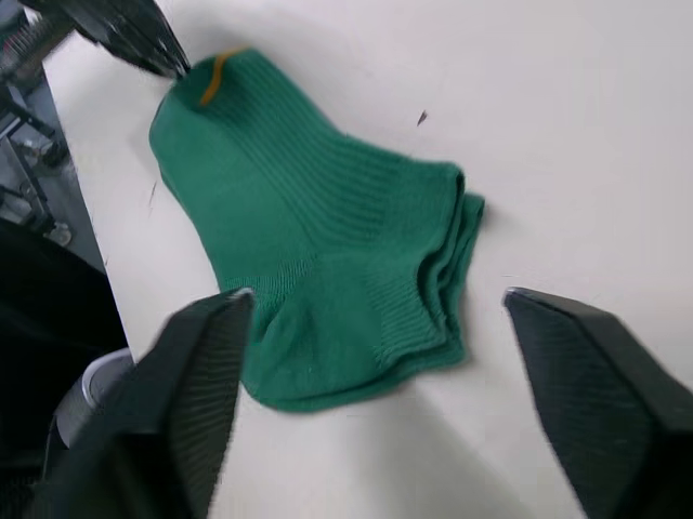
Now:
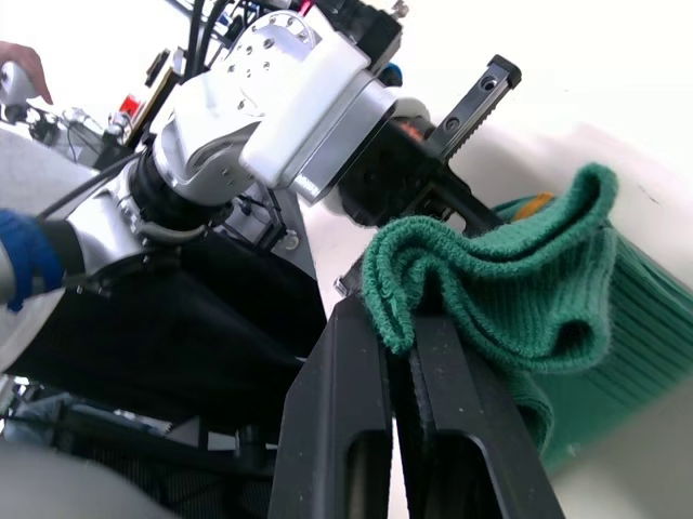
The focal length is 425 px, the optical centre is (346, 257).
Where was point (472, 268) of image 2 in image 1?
moved
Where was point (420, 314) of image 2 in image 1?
on the gripper
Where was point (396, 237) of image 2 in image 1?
moved
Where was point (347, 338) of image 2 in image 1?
on the gripper
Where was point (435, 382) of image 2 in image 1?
on the gripper
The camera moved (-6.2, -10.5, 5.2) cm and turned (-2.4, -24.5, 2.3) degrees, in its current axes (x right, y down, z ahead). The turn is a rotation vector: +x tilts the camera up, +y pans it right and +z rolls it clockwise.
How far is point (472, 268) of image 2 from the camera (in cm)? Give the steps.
Match in image 1: it moved, so can't triangulate
Depth by eye ≈ 7.6 cm
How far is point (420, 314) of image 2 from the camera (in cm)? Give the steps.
Match in image 1: it moves with the camera, so can't triangulate
Depth by eye ≈ 7.2 cm
